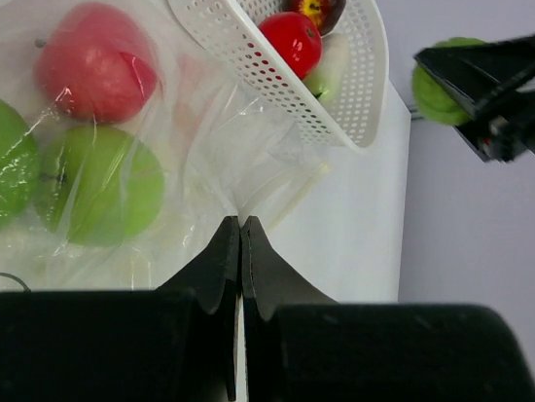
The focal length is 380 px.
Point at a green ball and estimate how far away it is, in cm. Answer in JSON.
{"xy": [102, 182], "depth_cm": 23.5}
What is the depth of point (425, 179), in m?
0.853
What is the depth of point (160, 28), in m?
0.347
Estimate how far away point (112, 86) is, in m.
0.243
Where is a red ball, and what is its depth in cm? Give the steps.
Location: (95, 60)
Opposite edges: (54, 33), (147, 100)
Apparent span = sqrt((147 - 54)^2 + (100 - 33)^2) = 115 px
True span ≈ 7.2 cm
Distance = focal length * true span / apparent span = 380 * 7.2 / 115 = 23.8 cm
